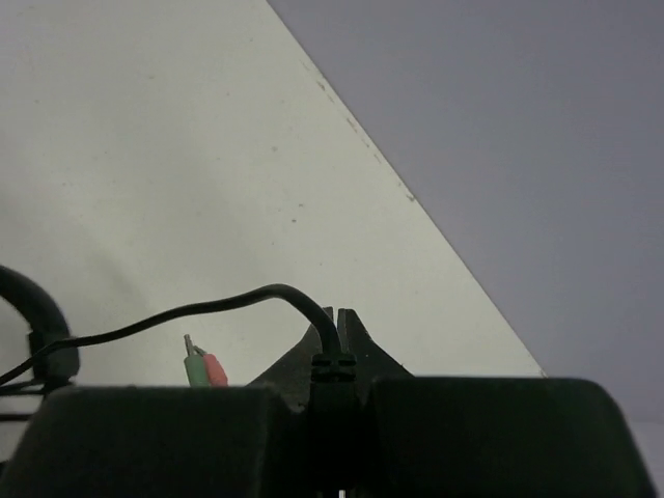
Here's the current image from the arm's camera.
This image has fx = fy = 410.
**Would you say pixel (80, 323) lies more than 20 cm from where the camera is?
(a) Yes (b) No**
(a)

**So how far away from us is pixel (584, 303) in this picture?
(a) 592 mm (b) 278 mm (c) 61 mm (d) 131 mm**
(a)

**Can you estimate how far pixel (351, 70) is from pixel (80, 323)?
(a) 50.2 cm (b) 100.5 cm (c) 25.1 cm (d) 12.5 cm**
(a)

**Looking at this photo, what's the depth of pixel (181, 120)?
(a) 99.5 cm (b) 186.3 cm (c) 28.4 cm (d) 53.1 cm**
(d)

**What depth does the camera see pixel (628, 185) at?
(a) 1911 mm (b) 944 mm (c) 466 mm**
(c)

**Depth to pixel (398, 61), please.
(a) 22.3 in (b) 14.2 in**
(a)

